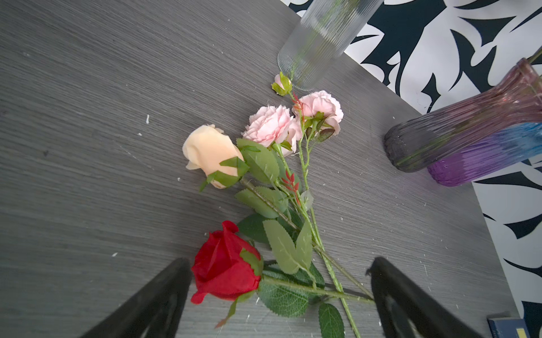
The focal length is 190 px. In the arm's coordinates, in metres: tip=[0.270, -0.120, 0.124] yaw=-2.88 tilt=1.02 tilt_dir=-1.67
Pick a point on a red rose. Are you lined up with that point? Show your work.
Red rose: pixel (226, 278)
Going straight down, the gripper lands at: (232, 268)
Offset right in the image ≈ -0.004 m
Offset up in the image ≈ -0.006 m
Image right, in the arm's axes = (cos(yaw), sin(yaw)) = (cos(-2.88), sin(-2.88)) = (-0.966, -0.259)
Image up, in the arm's axes = (-sin(yaw), cos(yaw)) = (0.259, -0.966)
Move = offset right · image right + offset up · image up = -0.004 · (-0.966, -0.259) + (-0.006) · (0.259, -0.966) = (0.002, 0.007) m
New position = tip + move = (0.270, -0.120) + (0.002, 0.007) = (0.272, -0.113) m
Length of the move = √(0.002² + 0.007²) = 0.007 m
Lined up (within 0.02 m)? 0.007 < 0.02, so yes
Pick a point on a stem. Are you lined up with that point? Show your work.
Stem: pixel (273, 280)
Going straight down, the gripper lands at: (232, 268)
Offset right in the image ≈ 0.049 m
Offset up in the image ≈ -0.011 m
Image right, in the arm's axes = (cos(yaw), sin(yaw)) = (cos(-2.88), sin(-2.88)) = (-0.966, -0.259)
Image up, in the arm's axes = (-sin(yaw), cos(yaw)) = (0.259, -0.966)
Move = offset right · image right + offset up · image up = 0.049 · (-0.966, -0.259) + (-0.011) · (0.259, -0.966) = (-0.050, -0.002) m
New position = tip + move = (0.270, -0.120) + (-0.050, -0.002) = (0.220, -0.122) m
Length of the move = √((-0.050)² + (-0.002)²) = 0.050 m
Lined up (within 0.02 m)? 0.050 ≥ 0.02, so no
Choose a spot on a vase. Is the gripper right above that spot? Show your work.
Vase: pixel (426, 139)
Going straight down, the gripper lands at: (232, 268)
Offset right in the image ≈ 0.350 m
Offset up in the image ≈ 0.199 m
Image right, in the arm's axes = (cos(yaw), sin(yaw)) = (cos(-2.88), sin(-2.88)) = (-0.966, -0.259)
Image up, in the arm's axes = (-sin(yaw), cos(yaw)) = (0.259, -0.966)
Move = offset right · image right + offset up · image up = 0.350 · (-0.966, -0.259) + 0.199 · (0.259, -0.966) = (-0.287, -0.283) m
New position = tip + move = (0.270, -0.120) + (-0.287, -0.283) = (-0.017, -0.403) m
Length of the move = √((-0.287)² + (-0.283)²) = 0.403 m
Lined up (within 0.02 m)? 0.403 ≥ 0.02, so no
